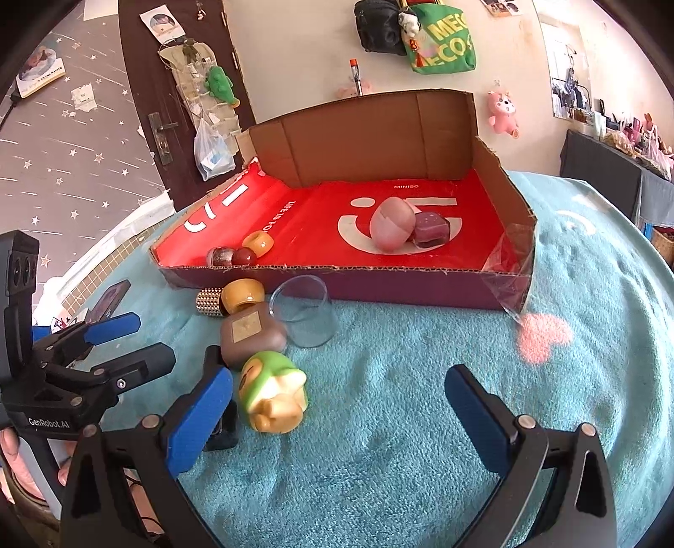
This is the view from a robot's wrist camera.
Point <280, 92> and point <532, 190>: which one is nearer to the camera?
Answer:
point <532, 190>
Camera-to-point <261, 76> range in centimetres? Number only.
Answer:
108.3
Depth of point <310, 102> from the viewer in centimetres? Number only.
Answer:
116.2
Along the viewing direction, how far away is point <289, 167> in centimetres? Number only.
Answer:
39.7
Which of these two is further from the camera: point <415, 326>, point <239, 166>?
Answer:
point <239, 166>
